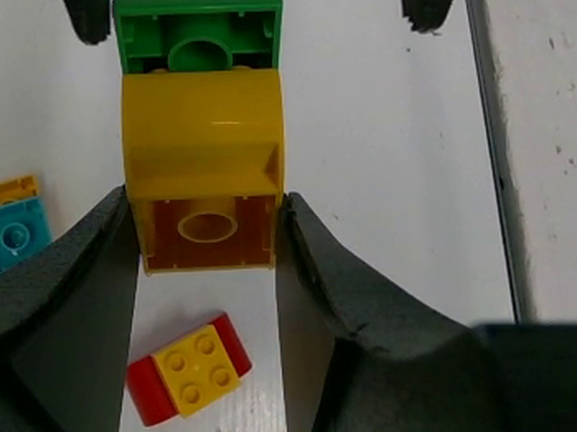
If this picture were rotated 90 degrees counterclockwise, which of the yellow lego at pixel column 197, row 371 or the green brick at pixel column 178, row 28 would be further left? Answer: the green brick
Moving your eyes upward from the bottom of the picture, which do you hit first: the green brick at pixel column 178, row 28 or the yellow lego at pixel column 197, row 371? Answer: the yellow lego
If the true camera distance of the green brick at pixel column 178, row 28 were mistakenly recorded as the distance of the yellow lego at pixel column 197, row 371, would the recorded value for the yellow lego at pixel column 197, row 371 be too low or too high? Answer: too low
